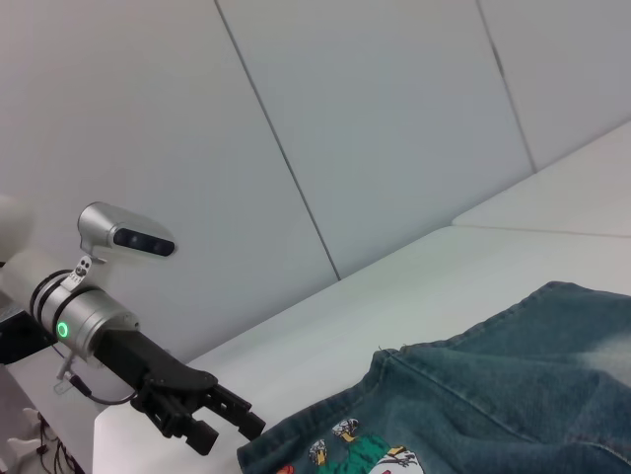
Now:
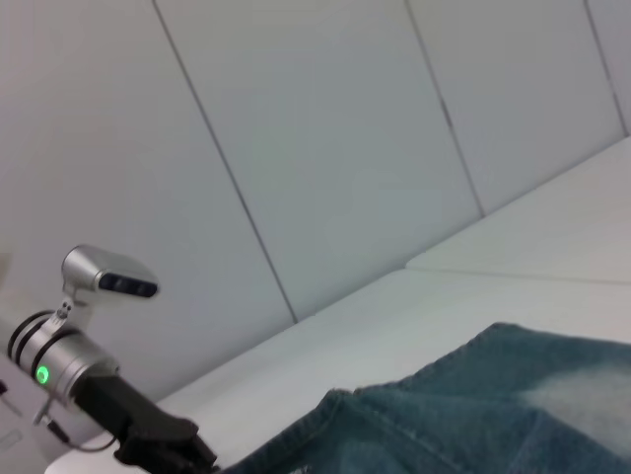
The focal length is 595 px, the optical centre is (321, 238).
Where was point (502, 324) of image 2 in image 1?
[557, 283]
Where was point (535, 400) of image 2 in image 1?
[596, 362]
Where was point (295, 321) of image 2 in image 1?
[338, 278]
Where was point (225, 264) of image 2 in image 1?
[268, 220]
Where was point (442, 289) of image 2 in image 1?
[491, 247]
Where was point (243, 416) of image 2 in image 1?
[287, 371]
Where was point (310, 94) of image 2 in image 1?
[354, 43]
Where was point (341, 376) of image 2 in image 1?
[386, 334]
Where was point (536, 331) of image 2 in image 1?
[595, 290]
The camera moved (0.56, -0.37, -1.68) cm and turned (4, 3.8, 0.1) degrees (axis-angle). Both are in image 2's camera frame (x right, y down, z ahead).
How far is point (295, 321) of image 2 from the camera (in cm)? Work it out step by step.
Same point in image 1: (338, 278)
Lens distortion: small
With the camera's turn undone = (338, 278) rotated by (-4, -3.8, -0.1) degrees = (299, 320)
Parallax in x = 299 - 295 = 4 px, too small to triangulate
Depth by eye ~ 93.7 cm
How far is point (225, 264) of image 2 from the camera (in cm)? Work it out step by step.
Same point in image 1: (268, 220)
Lens distortion: small
With the camera's turn undone = (268, 220) rotated by (-4, -3.8, -0.1) degrees = (228, 262)
Parallax in x = 228 - 225 = 3 px, too small to triangulate
Depth by eye ~ 89.2 cm
